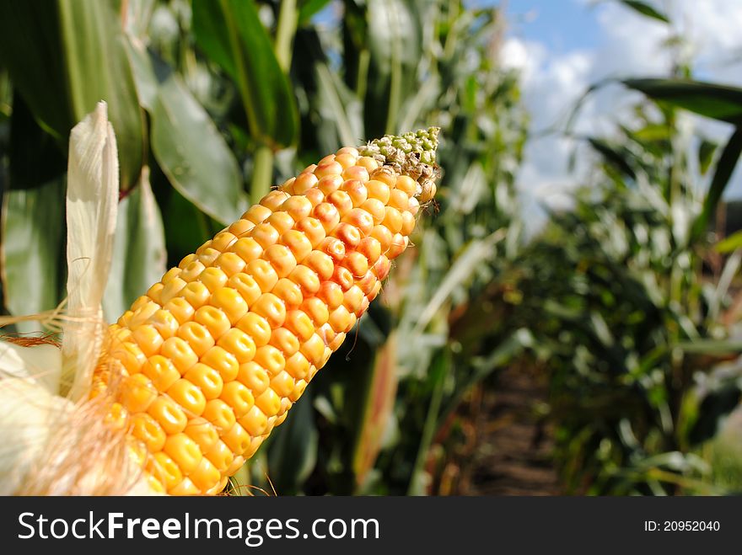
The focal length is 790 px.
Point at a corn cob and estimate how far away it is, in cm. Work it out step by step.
Location: (260, 312)
Edge pixels: (133, 451), (432, 128)
Size in the image = √((432 − 133)² + (451 − 128)²) = 440 px
True size ≈ 16.6 cm
Depth = focal length × true size ÷ size in the image = 790 × 16.6 ÷ 440 = 29.8 cm
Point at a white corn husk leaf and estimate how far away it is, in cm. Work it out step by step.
Location: (89, 243)
Edge pixels: (77, 400), (99, 102)
Size in the image = √((99 − 77)² + (400 − 102)²) = 299 px
True size ≈ 10.7 cm
Depth = focal length × true size ÷ size in the image = 790 × 10.7 ÷ 299 = 28.3 cm
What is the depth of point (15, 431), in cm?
25.8
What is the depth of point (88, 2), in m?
0.402
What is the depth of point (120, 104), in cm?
41.9
